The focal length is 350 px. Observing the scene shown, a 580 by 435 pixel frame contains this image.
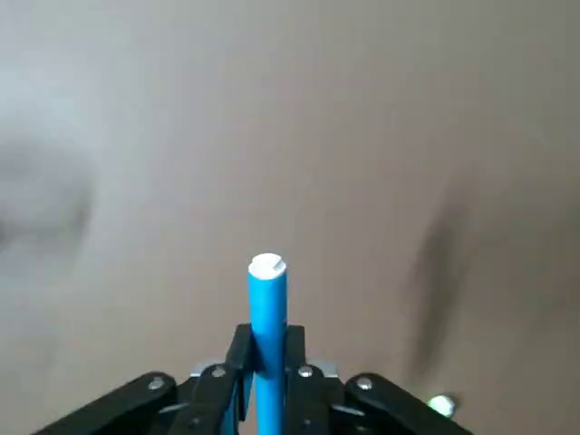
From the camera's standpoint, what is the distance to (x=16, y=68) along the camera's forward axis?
0.790ft

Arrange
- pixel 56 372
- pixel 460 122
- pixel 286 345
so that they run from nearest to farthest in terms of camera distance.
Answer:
1. pixel 286 345
2. pixel 460 122
3. pixel 56 372

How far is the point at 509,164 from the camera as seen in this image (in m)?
0.23

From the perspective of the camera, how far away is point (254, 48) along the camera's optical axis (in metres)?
0.23

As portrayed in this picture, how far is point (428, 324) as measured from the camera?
0.847 ft

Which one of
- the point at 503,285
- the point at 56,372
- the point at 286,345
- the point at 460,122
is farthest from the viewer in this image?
the point at 56,372

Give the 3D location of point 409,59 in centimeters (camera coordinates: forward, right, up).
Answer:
(22.0, 7.4, 10.1)

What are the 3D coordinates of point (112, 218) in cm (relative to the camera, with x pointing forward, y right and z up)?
(26.0, -13.3, 0.0)

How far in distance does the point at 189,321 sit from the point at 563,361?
28.0cm

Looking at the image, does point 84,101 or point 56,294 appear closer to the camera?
point 84,101

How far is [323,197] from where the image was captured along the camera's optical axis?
243 mm

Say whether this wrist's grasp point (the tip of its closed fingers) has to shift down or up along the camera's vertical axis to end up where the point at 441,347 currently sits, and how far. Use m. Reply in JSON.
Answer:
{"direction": "down", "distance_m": 0.042}

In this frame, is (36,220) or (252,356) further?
(36,220)

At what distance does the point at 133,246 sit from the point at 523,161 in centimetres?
27.9

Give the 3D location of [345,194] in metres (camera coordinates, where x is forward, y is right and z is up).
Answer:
(0.242, 0.037, 0.017)

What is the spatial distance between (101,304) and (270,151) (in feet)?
0.60

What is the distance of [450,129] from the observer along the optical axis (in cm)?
22.7

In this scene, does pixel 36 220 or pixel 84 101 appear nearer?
pixel 84 101

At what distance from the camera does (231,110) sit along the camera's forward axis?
23.5 centimetres

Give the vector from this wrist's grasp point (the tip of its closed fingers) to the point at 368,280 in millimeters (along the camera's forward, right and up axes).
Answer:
(99, 64, 10)

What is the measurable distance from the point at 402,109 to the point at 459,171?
0.06m

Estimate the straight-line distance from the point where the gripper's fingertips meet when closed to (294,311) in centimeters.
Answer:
11.0

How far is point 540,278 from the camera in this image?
24.4cm

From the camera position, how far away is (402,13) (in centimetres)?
21.4

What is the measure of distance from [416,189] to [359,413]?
6.75 inches

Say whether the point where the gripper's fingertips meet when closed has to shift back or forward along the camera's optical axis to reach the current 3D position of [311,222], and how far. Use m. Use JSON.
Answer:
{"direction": "forward", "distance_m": 0.092}

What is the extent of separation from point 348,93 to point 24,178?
24.2cm
